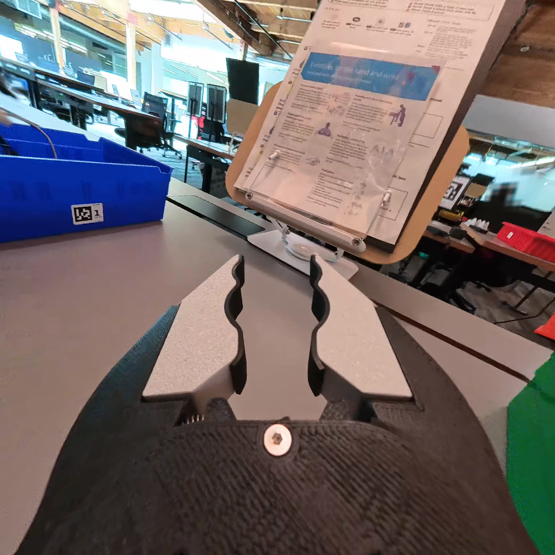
What's the camera depth reading for the grey matte tabletop at pixel (90, 285), in centimeters? Reply in plain English. Answer: The depth at the grey matte tabletop at pixel (90, 285) is 26.5 cm.
How far is the surface at (545, 551) from where the picture was taken, in centimeters? Reply in plain English. Answer: From the viewpoint of this photo, the surface at (545, 551) is 13.2 cm away.
Estimate the true distance between the blue bin at pixel (75, 192) and the grey matte tabletop at pixel (90, 285). In centimeters, please. Reply in plain English. Answer: The direct distance between the blue bin at pixel (75, 192) and the grey matte tabletop at pixel (90, 285) works out to 14.8 cm.
So which is further, the surface at (254, 194) or the surface at (497, 269)? Reply in plain English. Answer: Of the pair the surface at (254, 194) and the surface at (497, 269), the one farther out is the surface at (497, 269).
